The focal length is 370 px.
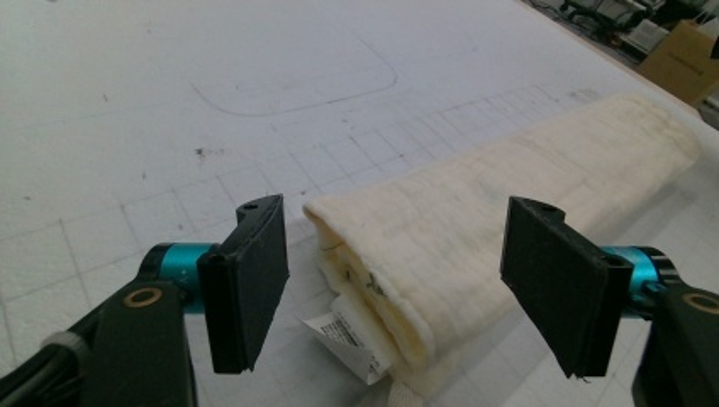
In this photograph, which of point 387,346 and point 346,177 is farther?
point 346,177

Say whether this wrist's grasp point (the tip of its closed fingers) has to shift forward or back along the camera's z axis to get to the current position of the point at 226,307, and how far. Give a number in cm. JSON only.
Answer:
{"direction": "back", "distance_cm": 4.5}

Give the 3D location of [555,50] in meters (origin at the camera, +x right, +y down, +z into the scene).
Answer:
(0.223, -0.175, 0.417)

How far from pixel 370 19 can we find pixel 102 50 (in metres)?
0.214

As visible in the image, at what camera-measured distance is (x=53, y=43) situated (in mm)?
197

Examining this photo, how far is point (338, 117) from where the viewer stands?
223 mm

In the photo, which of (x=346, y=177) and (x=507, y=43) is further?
(x=507, y=43)

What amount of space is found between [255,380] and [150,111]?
142mm

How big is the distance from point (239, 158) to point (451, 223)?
105mm

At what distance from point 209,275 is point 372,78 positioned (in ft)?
0.733

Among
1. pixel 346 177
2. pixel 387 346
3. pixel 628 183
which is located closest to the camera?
pixel 387 346

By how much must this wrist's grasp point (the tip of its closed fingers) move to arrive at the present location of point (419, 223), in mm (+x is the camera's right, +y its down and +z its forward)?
(14, 0, 34)

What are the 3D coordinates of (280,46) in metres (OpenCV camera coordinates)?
(-0.056, -0.111, 0.258)

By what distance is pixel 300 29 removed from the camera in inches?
11.12

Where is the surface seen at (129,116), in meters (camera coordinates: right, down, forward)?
(-0.112, -0.043, 0.178)

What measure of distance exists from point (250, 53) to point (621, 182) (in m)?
0.244

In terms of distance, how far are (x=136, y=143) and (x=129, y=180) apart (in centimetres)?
2.4

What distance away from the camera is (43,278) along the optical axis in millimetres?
122

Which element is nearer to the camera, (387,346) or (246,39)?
(387,346)

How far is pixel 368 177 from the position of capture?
7.73 inches

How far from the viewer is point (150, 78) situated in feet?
0.656

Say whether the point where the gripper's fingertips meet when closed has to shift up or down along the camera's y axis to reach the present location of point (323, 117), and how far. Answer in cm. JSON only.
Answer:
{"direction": "up", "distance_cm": 5.8}

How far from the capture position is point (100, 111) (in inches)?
6.91

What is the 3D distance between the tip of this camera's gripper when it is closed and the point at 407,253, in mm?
24

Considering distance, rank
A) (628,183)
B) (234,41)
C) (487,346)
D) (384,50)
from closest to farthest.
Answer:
(487,346)
(628,183)
(234,41)
(384,50)

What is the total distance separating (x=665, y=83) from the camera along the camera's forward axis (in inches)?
93.57

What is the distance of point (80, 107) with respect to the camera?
0.174m
